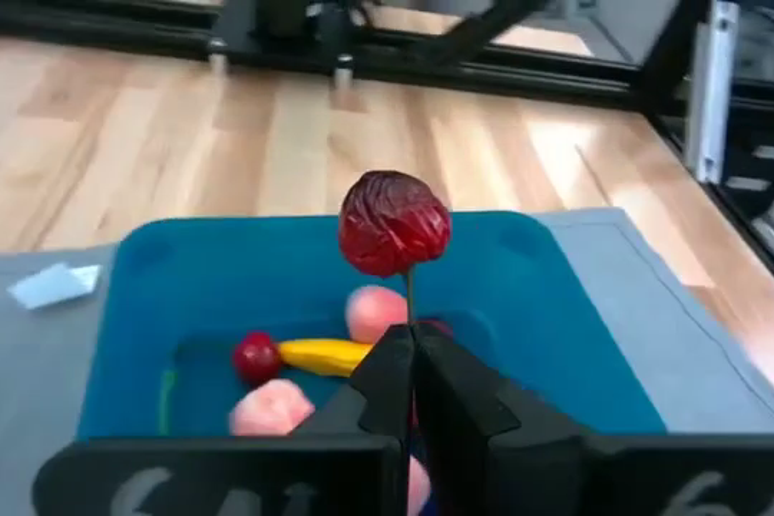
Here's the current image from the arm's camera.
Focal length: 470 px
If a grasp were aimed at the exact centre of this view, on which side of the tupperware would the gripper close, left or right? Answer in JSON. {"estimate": "right"}
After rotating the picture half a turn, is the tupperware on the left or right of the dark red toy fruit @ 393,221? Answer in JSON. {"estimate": "right"}
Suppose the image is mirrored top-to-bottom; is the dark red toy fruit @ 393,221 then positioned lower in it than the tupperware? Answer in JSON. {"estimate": "yes"}
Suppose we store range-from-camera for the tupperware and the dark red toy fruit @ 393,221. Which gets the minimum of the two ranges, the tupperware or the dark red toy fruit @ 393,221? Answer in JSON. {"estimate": "the dark red toy fruit"}
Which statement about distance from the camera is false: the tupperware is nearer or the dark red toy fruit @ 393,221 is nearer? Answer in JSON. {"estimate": "the tupperware is nearer"}
